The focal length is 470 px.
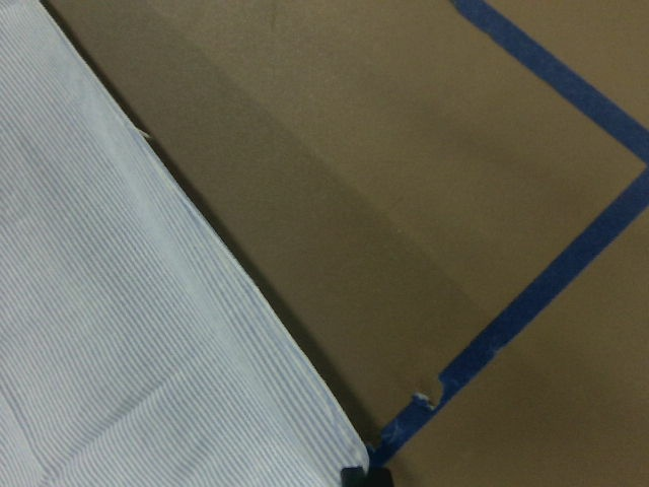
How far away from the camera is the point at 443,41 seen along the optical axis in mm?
200

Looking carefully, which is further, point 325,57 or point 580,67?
point 325,57

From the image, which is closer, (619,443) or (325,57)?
(619,443)

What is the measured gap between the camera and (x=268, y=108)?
0.704ft

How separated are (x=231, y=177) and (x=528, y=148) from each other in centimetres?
12.8

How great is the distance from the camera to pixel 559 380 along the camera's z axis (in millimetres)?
182

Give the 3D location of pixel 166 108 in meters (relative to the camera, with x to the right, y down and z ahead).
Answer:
(-0.076, -0.064, 0.225)

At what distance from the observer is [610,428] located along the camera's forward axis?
0.177 m

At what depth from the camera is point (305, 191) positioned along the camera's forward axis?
20.8cm

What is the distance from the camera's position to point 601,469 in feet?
0.579

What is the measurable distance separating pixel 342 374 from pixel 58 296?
0.142 meters

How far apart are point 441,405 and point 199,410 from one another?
0.105 m

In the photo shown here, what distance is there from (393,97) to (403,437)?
14.3 centimetres

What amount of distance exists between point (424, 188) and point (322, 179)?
0.145 feet

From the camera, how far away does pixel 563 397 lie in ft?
0.594

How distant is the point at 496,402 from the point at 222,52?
0.196 metres

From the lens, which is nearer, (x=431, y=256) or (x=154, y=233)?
(x=431, y=256)

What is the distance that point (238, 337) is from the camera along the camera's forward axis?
0.672ft

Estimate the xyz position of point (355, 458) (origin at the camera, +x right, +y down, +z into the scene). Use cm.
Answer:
(1.1, 8.3, 17.9)

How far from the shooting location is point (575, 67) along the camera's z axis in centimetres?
18.8

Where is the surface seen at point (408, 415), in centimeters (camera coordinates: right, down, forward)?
(3.4, 7.1, 19.3)
